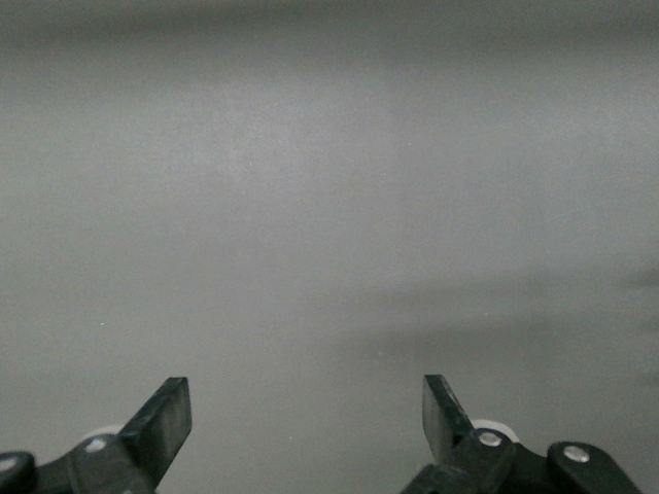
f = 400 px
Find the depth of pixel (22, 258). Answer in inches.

Around 22.2 inches

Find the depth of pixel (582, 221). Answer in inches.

Around 21.3 inches

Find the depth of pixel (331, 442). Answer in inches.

Around 23.3 inches

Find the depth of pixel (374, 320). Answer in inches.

Around 22.3 inches

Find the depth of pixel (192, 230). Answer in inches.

Around 21.8 inches

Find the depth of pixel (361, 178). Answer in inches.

Around 21.3 inches

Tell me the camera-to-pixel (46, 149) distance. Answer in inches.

Around 21.4 inches

